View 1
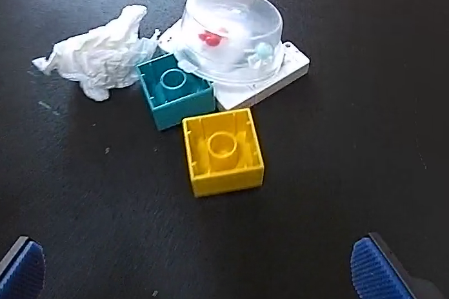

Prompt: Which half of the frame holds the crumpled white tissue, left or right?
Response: left

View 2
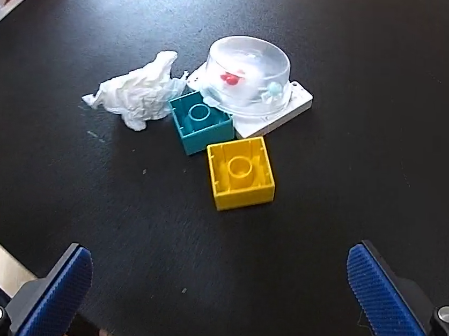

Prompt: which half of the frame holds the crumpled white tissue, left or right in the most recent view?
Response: left

